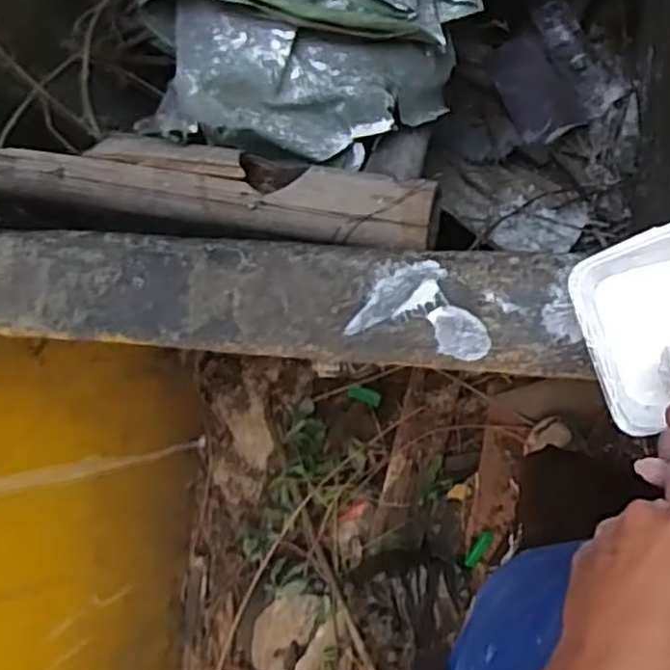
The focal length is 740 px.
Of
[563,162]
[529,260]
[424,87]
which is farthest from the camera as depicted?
[563,162]

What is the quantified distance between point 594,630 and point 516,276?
0.926 ft

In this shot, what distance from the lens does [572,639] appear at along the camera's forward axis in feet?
1.12

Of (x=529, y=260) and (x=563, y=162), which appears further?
(x=563, y=162)

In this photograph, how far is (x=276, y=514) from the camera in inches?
55.17

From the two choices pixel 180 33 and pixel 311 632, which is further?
pixel 311 632

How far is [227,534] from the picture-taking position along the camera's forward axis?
57.92 inches

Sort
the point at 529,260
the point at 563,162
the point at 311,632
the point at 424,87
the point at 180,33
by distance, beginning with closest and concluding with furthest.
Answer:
the point at 529,260 → the point at 180,33 → the point at 424,87 → the point at 563,162 → the point at 311,632

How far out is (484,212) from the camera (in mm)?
1028

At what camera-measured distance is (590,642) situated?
0.33 m

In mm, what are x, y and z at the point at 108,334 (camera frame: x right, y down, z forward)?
(-174, -6, 663)

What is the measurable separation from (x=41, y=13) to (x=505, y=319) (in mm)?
756

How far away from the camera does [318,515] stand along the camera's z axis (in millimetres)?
1353

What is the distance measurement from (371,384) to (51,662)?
0.59 meters

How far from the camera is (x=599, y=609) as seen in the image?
0.34 metres

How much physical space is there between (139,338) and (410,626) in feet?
2.56

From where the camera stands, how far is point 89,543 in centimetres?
119.0

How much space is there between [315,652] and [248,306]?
928mm

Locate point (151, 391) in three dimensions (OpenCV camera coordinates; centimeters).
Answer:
(-27.2, 8.0, 129.5)

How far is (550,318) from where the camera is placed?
0.54 m

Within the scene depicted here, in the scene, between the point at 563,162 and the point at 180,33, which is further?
the point at 563,162

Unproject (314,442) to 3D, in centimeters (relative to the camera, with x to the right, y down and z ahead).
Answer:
(-1.9, 18.1, 138.8)

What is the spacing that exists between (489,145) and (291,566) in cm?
76.7
